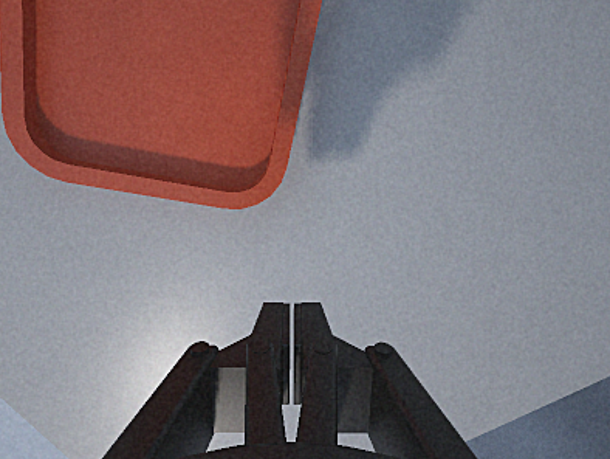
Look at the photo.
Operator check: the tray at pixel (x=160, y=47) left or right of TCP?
left

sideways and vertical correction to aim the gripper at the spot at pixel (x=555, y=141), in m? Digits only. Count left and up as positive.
-0.119, 0.058

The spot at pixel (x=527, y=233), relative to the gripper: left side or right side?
right

